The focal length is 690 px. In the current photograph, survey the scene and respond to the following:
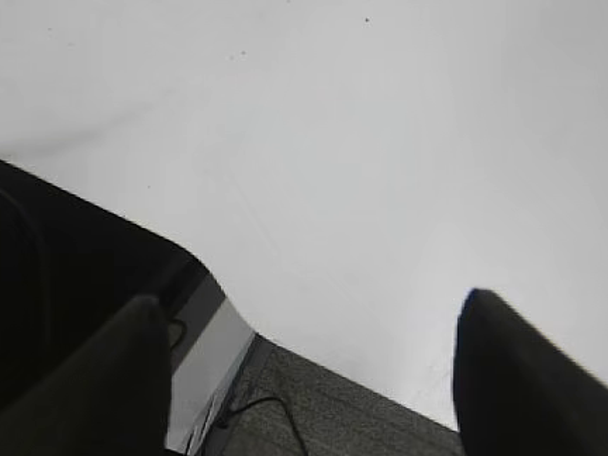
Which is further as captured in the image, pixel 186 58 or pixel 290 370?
pixel 290 370

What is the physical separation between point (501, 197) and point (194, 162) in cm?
13.5

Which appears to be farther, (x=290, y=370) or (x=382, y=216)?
(x=290, y=370)

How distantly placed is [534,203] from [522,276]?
34 mm

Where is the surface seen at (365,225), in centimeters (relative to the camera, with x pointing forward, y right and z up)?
(30.6, 2.7, 0.1)

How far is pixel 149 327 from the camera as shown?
0.108 metres

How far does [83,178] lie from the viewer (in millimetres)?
315

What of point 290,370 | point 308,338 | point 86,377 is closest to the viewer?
point 86,377

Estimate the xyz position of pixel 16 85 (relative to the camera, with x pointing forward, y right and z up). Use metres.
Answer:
(0.306, -0.126, 0.063)

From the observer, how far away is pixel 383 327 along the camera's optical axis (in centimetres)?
31.9

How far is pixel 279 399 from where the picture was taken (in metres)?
1.261

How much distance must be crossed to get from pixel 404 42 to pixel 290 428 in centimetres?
109.1

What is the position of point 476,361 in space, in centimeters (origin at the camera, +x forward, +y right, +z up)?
(10.6, 2.6, -2.0)

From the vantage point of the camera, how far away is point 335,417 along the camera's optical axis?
1.256 meters

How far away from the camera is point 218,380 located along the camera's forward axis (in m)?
1.026

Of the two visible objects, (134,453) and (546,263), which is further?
(546,263)

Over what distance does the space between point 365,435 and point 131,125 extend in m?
1.063

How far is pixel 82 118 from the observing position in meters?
0.307

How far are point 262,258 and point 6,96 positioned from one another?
133 mm

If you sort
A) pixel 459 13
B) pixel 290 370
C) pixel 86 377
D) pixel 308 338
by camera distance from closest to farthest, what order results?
pixel 86 377 < pixel 459 13 < pixel 308 338 < pixel 290 370

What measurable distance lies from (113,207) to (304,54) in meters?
0.112

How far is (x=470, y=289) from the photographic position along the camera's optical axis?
0.308 meters

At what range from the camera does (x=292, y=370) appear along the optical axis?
1.233 metres
